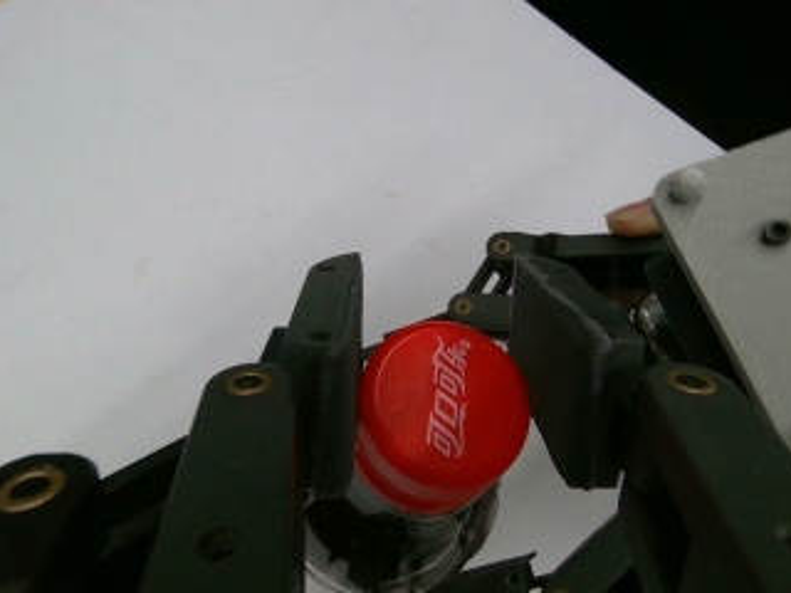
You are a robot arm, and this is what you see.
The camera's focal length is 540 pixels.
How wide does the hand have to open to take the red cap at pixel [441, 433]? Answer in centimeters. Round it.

3 cm.

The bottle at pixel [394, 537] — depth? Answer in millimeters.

133 mm.

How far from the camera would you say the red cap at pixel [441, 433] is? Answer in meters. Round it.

0.09 m.

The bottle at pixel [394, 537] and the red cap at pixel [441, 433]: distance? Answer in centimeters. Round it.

6 cm.

